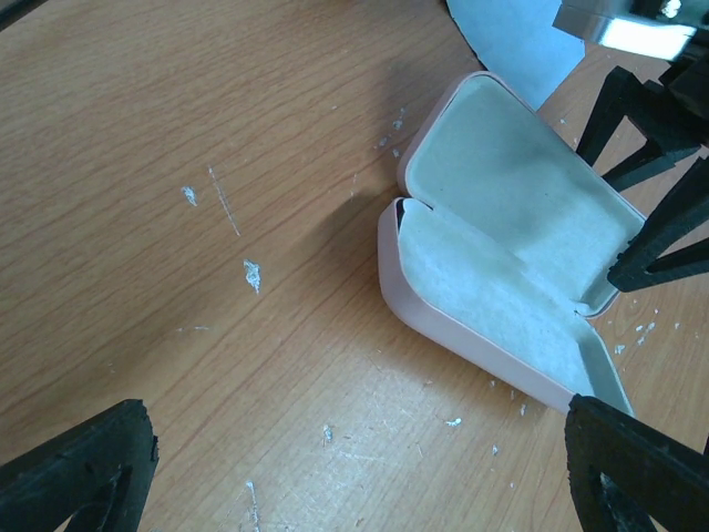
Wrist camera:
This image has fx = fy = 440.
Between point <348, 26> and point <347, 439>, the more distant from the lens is point <348, 26>.
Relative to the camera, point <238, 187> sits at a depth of eighteen centimetres.
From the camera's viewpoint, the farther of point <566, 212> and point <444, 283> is point <566, 212>.
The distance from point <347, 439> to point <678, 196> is seventeen centimetres.
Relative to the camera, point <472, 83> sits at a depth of twenty centimetres.
